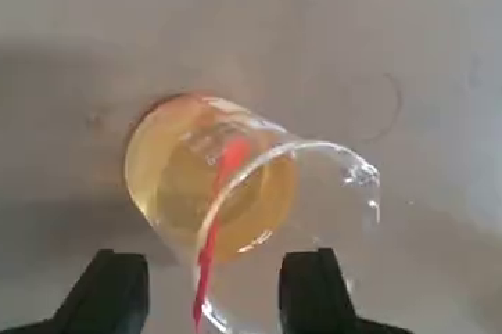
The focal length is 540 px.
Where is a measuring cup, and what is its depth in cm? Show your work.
Pixel: (208, 207)
Edge pixels: (204, 316), (279, 127)
Apparent size = √((279 - 204)² + (316 - 127)²) = 203 px
Actual size ≈ 7.2 cm
Distance = focal length × actual size / apparent size = 540 × 7.2 / 203 = 19.2 cm
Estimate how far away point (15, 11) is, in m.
0.218
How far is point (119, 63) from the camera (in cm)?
24.3
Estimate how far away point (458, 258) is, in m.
0.398
